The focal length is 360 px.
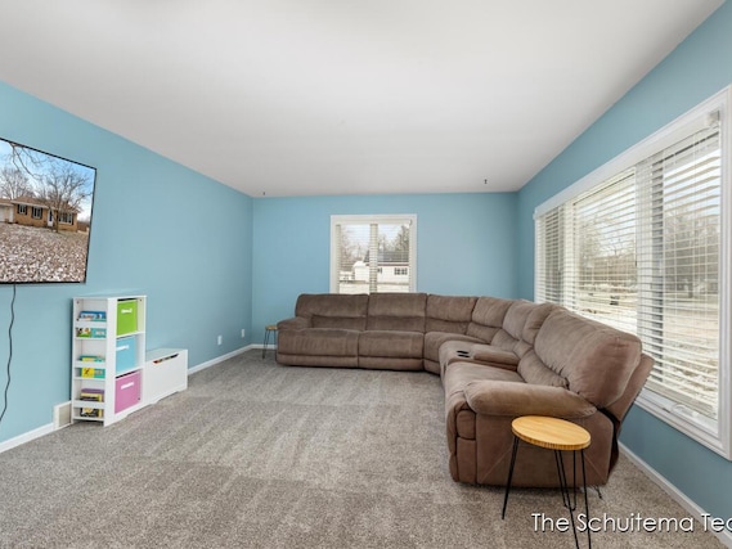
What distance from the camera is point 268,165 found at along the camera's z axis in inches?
167

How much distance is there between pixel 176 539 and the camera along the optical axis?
164 centimetres

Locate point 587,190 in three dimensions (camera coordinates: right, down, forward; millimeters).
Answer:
(1925, -728, 3146)

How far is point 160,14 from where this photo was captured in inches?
70.1

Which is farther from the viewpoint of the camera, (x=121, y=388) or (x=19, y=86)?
(x=121, y=388)

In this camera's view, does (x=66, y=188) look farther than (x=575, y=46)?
Yes

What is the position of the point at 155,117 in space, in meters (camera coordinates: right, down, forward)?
(-1.72, -1.28, 2.97)

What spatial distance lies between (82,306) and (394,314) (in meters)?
3.51

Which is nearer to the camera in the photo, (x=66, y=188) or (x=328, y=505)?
(x=328, y=505)

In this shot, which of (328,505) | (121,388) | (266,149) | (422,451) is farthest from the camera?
(266,149)

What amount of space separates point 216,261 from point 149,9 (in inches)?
138

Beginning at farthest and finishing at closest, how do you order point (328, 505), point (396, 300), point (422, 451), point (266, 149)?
1. point (396, 300)
2. point (266, 149)
3. point (422, 451)
4. point (328, 505)

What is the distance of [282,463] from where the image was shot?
2.31m

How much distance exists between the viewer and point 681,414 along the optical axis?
6.36 feet

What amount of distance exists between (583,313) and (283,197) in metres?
4.53

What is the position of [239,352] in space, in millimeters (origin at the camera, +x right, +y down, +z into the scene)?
(-1898, 1181, 5471)

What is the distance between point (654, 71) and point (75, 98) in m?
3.89

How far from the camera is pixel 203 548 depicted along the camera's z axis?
1.59 metres

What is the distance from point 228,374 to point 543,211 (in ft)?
13.8

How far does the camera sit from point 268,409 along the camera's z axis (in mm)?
3233

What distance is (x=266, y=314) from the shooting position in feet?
19.5

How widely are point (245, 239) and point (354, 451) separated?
13.5 ft

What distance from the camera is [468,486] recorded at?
2.07m
